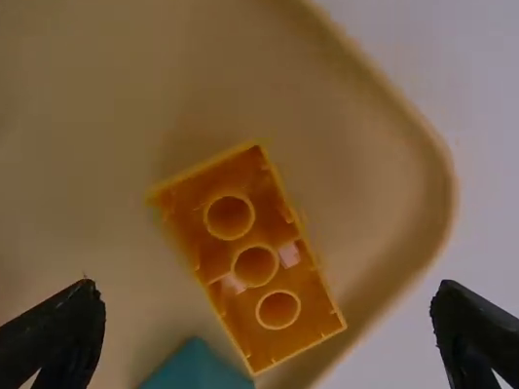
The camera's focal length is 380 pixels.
- the yellow brick at pixel <256, 266> z-depth: 0.105 m
- the yellow brick at pixel <256, 266> span across: 0.032 m
